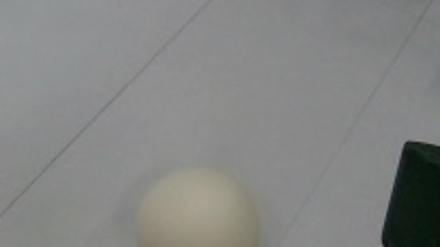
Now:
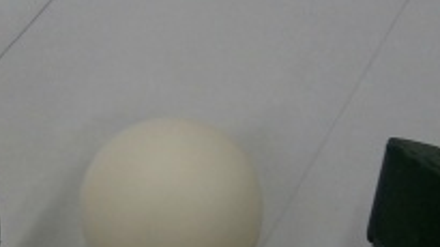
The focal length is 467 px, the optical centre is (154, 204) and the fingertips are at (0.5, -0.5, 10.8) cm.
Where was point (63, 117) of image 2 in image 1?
[121, 174]
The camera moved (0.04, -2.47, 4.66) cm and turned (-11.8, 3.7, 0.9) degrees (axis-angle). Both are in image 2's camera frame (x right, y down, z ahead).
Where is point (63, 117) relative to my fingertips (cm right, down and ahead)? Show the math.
Same point in image 1: (121, 174)
Lens distortion: small
With the camera's turn undone = (121, 174) rotated by (11.8, -3.7, -0.9) degrees = (87, 75)
Disparity in y = 75 − 117 = -42 px
Pixels from centre = 75 − 204 = -129 px
Depth = (focal length × move down − pixels from centre × move ahead) ÷ disparity = (467 × (-2.47) − (-129) × 4.66) ÷ (-42) = (-1153.49 − (-601.14)) ÷ (-42) = -552.35 ÷ (-42) = 13.2 cm
Right of the camera = (x − centre x) × depth ÷ focal length = (63 − 154) × 13.2 ÷ 467 = -2.6 cm
Down from the camera = (y − centre y) × depth ÷ focal length = (117 − 204) × 13.2 ÷ 467 = -2.5 cm
Offset = (right, down, depth) − fingertips = (-2.6, -2.5, 13.2) − (0.5, -0.5, 10.8) = (-3.1, -2.0, 2.4) cm
Would closing now pinch that exact spot? no
